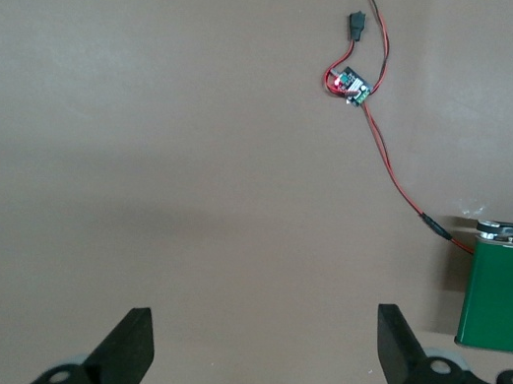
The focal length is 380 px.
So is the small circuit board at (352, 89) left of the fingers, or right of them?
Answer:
right
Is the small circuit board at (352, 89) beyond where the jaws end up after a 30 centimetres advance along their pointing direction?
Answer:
yes
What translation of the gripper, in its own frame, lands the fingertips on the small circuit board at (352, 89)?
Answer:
9.5 centimetres to the right, 14.4 centimetres up and 39.2 centimetres forward
